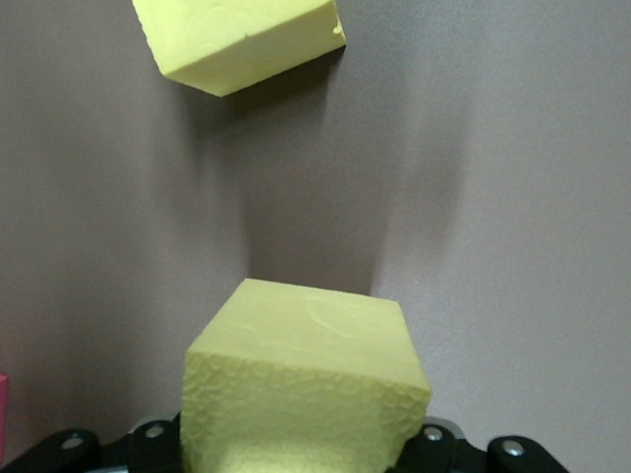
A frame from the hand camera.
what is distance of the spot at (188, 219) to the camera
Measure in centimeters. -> Approximately 21.7 centimeters
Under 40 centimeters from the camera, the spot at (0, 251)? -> Yes
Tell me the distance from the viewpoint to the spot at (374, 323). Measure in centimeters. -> Approximately 13.3 centimeters
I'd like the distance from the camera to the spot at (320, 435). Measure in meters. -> Approximately 0.103 meters
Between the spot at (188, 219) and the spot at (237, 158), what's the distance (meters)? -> Approximately 0.040 meters
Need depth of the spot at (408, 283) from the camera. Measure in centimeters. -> Approximately 20.9 centimeters
